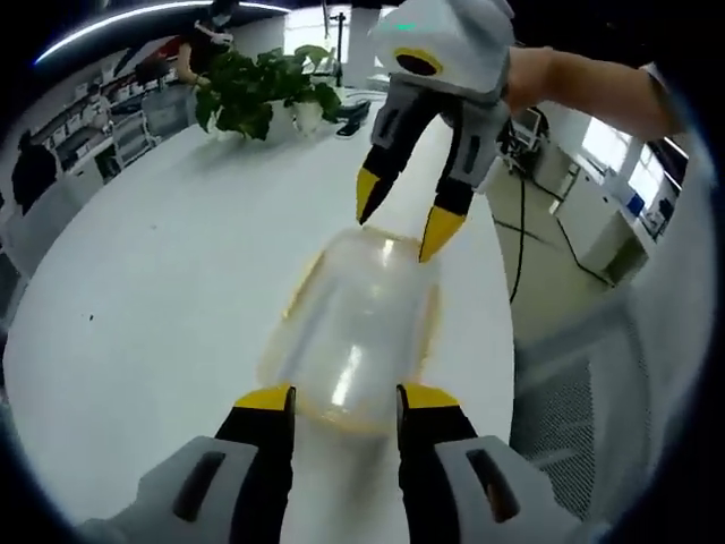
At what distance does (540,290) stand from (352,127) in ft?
5.330

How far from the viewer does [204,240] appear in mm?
307

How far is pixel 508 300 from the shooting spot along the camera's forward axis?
284 millimetres

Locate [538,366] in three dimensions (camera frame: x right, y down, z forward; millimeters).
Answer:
(218, 112, 212)

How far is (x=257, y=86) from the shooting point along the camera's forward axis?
374 mm

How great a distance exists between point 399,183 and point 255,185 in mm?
279

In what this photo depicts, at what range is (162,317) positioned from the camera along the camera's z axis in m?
0.222

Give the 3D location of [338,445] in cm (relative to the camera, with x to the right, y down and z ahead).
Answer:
(-1.7, 14.9, 16.9)

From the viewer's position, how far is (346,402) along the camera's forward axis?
7.71 inches

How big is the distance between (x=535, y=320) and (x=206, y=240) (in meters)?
1.667

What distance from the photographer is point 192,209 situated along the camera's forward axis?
1.168ft

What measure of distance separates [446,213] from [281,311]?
19.2cm

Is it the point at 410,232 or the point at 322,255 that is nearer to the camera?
the point at 322,255

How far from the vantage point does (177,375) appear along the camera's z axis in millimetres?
184

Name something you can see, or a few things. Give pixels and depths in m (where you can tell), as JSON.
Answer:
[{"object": "potted green plant", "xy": [263, 91], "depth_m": 0.391}, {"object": "clear plastic food container", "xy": [354, 333]}, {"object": "white table", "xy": [159, 272], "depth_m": 0.263}]

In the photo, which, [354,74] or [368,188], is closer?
[368,188]

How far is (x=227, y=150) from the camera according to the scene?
1.728 feet

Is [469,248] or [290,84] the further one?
[290,84]
